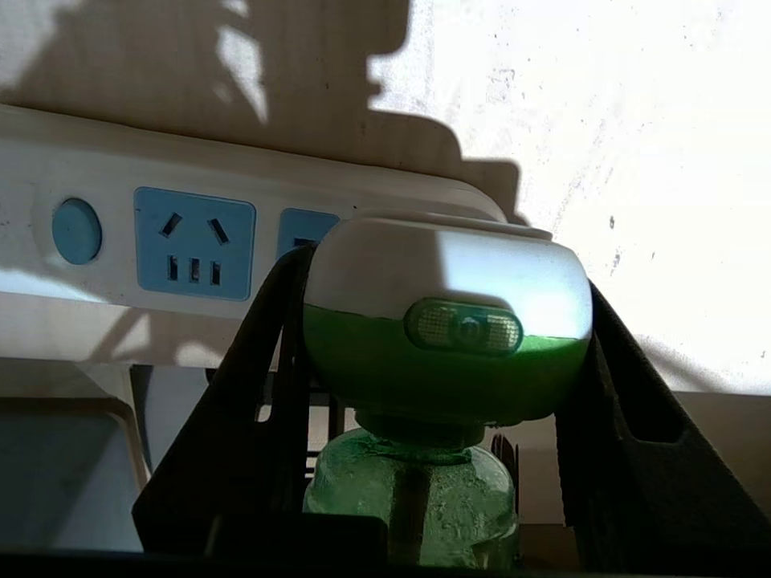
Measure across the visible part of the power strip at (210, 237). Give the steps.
Physical size ≈ 5.5 cm
Edges: (198, 313), (226, 144)
Size in pixels = √((226 − 198)² + (313 − 144)²) = 171 px
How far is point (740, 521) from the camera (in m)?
0.068
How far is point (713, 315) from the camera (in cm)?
23.3
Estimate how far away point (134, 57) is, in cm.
15.2
